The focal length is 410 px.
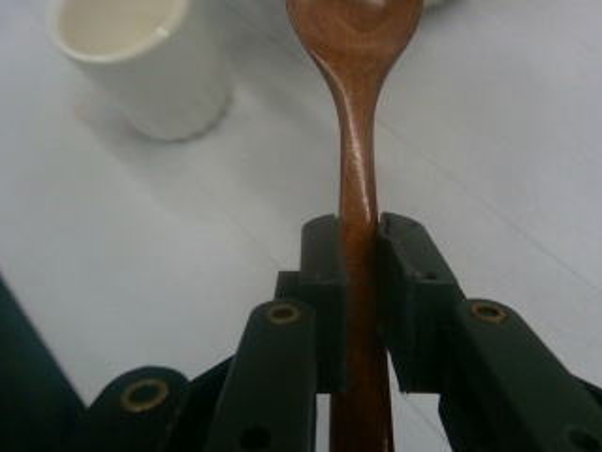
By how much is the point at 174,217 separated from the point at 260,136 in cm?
6.4

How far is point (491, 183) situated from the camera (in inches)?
7.77

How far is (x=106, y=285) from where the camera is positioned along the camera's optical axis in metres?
0.213

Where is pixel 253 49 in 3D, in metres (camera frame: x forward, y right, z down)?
(0.249, -0.029, -0.107)

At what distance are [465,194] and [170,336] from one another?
15.9 cm

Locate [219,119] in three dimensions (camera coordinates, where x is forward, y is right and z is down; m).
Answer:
(0.235, -0.046, -0.061)

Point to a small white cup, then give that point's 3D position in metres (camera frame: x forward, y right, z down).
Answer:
[143, 59], at (0.174, -0.065, -0.070)

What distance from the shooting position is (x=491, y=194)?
19.5 centimetres

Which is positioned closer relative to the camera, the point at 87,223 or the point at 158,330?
the point at 158,330

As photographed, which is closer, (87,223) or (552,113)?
(552,113)

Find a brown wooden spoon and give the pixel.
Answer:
(356, 113)

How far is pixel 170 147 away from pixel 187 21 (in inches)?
3.01

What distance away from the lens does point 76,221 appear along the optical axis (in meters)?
0.229

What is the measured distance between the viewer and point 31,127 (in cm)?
25.7

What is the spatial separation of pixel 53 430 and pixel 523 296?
224mm

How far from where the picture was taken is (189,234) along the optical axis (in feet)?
0.705

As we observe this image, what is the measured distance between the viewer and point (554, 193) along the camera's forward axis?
0.626ft

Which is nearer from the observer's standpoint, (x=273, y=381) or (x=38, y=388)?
(x=273, y=381)

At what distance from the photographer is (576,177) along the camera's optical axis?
0.192 m
